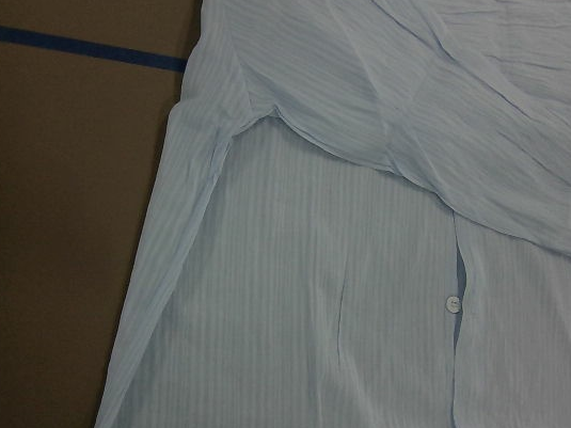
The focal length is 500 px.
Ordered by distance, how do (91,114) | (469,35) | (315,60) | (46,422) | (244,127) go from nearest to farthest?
(46,422)
(91,114)
(244,127)
(315,60)
(469,35)

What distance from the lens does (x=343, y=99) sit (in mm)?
369

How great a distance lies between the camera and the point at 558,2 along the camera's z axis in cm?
47.2

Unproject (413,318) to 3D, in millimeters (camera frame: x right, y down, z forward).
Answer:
(94, 76, 363)

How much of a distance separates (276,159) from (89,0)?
16.1cm

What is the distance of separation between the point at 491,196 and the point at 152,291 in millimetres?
275

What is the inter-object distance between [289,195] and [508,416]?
0.236 meters

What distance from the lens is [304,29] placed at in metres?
0.375

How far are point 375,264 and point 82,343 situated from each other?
7.95 inches

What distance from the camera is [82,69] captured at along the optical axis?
0.318 metres

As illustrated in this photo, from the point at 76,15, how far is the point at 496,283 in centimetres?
35.9

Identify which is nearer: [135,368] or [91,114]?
[135,368]

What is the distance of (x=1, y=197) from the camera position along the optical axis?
0.288 m

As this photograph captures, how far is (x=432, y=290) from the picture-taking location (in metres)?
0.372

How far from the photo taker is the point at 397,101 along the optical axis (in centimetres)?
38.5

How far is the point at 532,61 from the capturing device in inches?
17.53

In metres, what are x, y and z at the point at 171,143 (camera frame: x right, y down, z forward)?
(-0.074, -0.045, 0.320)

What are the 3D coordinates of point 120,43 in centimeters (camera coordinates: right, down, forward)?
(-10.9, -11.2, 32.9)

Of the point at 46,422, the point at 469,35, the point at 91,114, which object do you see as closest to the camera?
the point at 46,422

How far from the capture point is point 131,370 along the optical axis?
28.4 cm

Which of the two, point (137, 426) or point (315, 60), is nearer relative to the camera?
point (137, 426)

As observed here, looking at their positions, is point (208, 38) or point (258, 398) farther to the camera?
point (208, 38)

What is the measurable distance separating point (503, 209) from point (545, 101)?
0.370 feet
